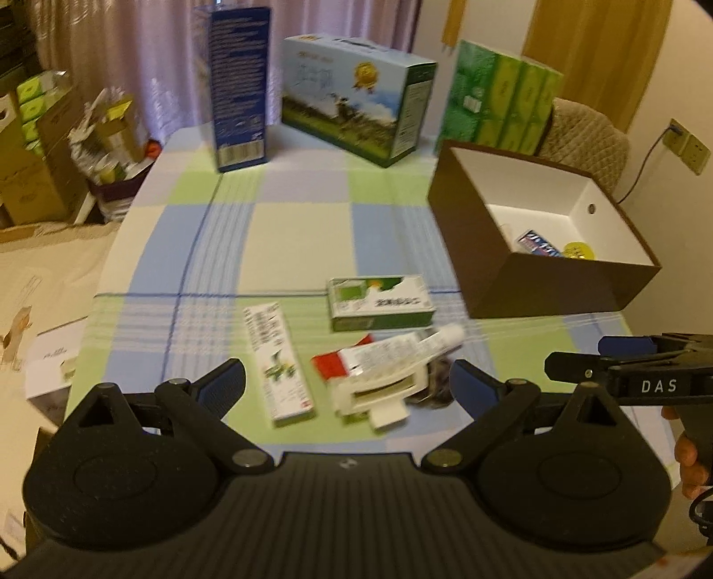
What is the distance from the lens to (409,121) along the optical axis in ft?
1.77

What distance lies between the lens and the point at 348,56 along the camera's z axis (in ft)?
1.53

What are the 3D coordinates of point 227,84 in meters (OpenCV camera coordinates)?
(-0.177, -0.290, 0.399)

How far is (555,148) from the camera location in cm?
68.7

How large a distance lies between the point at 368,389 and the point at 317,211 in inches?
11.17

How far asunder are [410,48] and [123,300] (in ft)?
4.66

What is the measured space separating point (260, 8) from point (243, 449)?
50.1cm

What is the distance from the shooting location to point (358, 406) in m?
0.27

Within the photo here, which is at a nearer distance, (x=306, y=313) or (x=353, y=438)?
(x=353, y=438)

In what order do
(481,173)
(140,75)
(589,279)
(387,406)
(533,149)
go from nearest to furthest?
(387,406)
(589,279)
(481,173)
(533,149)
(140,75)

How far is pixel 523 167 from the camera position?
1.590ft

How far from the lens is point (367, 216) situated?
1.596 feet

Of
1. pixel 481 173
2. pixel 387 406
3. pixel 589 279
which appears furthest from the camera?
pixel 481 173

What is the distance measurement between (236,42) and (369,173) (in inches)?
12.42

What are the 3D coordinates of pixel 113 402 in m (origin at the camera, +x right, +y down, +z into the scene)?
(-0.065, 0.033, 0.071)

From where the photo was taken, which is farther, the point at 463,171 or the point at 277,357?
the point at 463,171

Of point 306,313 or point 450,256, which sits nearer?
point 306,313

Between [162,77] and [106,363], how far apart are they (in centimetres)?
142.1

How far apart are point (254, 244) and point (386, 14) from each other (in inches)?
48.70

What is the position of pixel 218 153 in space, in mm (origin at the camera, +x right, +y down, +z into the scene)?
(-211, -211, 483)

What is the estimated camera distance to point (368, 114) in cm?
52.3

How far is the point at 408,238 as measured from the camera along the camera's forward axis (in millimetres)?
467

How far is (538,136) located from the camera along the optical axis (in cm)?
61.2
